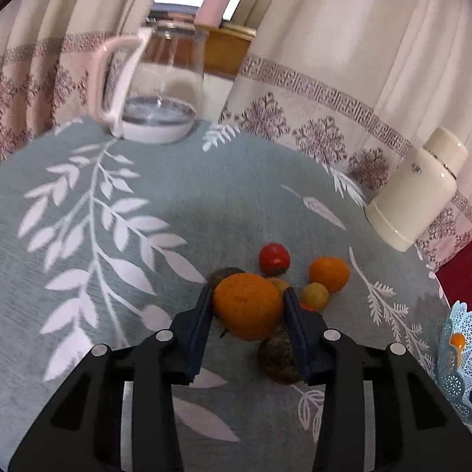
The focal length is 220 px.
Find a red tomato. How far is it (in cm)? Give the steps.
Location: (274, 256)
Endpoints: (258, 259), (290, 259)
Apparent size = 290 - 258 = 32 px
True size ≈ 2.9 cm
Distance = focal length × true size / apparent size = 220 × 2.9 / 32 = 19.9 cm
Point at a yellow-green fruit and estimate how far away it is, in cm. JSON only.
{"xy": [314, 295], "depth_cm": 17.9}
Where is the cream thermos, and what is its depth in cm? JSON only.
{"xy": [415, 196], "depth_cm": 29.9}
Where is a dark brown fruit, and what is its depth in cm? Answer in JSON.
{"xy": [279, 357], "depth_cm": 13.0}
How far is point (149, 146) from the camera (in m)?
0.28
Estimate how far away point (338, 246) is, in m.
0.27
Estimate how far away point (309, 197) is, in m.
0.33
